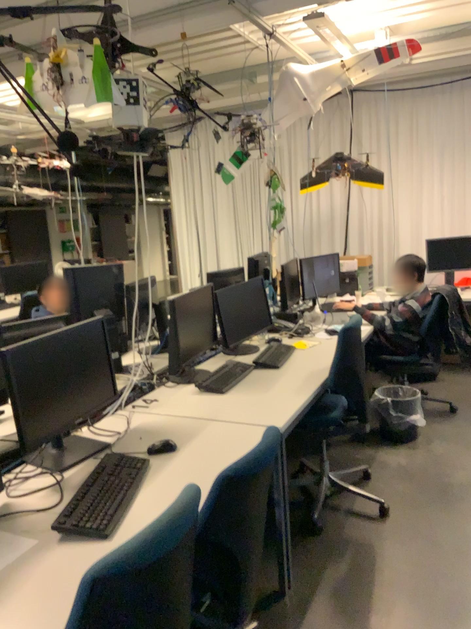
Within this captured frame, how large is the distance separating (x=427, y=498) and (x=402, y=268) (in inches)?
71.3

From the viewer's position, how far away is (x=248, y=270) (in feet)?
15.3

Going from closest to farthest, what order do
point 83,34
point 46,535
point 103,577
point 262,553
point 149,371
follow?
point 103,577 → point 46,535 → point 83,34 → point 262,553 → point 149,371

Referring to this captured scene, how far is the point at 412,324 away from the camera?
3871 mm

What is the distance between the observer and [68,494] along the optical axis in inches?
65.9

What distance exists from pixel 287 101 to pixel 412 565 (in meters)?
3.31

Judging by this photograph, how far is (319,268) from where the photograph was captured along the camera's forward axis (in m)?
4.65

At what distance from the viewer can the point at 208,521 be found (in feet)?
4.53

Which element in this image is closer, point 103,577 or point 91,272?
point 103,577

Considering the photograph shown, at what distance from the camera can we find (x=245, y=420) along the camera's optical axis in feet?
7.37

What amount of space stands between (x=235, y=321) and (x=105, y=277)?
844mm

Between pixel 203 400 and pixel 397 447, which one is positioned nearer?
pixel 203 400

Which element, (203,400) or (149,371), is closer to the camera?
(203,400)

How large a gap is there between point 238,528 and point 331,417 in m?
1.45

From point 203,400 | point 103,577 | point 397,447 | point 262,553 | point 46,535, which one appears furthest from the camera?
point 397,447

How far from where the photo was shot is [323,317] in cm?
405

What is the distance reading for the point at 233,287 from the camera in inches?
130

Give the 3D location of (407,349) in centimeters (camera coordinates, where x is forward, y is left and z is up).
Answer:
(392, -129, -31)

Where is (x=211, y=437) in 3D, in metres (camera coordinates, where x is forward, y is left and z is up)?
(2.08, 0.09, -0.51)

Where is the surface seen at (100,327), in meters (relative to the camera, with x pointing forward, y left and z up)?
(2.19, 0.56, -0.08)

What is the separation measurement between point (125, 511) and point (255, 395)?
1.09 m

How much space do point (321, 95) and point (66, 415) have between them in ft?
11.2

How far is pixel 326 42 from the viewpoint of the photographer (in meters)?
3.84
